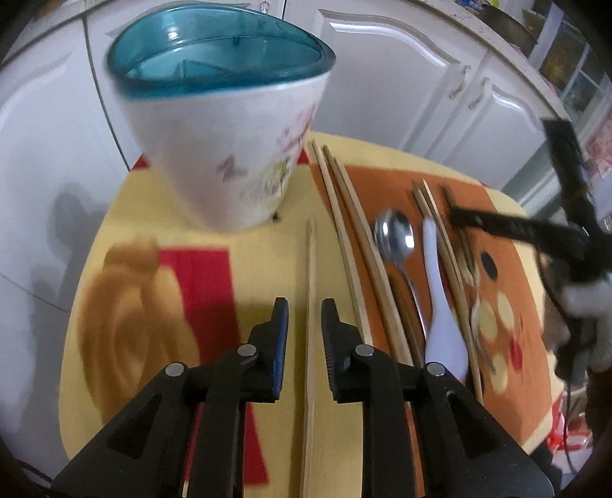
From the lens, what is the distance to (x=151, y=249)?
148 millimetres

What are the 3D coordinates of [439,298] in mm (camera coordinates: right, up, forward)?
(107, -37, 160)

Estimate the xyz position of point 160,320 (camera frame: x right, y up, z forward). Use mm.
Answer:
(-92, -44, 127)

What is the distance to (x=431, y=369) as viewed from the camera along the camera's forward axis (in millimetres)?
60

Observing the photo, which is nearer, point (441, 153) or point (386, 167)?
point (386, 167)

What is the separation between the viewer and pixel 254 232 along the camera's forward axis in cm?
16.8

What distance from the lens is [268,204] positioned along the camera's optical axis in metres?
0.153

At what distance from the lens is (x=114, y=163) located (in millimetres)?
477

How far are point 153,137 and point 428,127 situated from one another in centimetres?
62.9

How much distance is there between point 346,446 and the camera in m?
0.108

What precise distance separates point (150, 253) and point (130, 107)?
4.34 inches

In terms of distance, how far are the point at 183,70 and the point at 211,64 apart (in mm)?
20

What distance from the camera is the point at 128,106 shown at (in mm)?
63

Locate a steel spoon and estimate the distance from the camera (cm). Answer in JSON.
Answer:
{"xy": [395, 236], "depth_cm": 16.4}

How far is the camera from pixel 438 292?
163 mm

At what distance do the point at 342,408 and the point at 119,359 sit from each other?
0.485 ft

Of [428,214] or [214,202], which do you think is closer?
[214,202]

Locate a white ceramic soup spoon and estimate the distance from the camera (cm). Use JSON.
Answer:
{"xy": [440, 303], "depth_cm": 15.8}

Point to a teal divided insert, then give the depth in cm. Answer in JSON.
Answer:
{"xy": [217, 59], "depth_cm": 11.5}

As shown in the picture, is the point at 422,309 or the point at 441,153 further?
the point at 441,153

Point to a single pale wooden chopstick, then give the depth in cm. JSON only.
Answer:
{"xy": [311, 268], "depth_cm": 16.2}
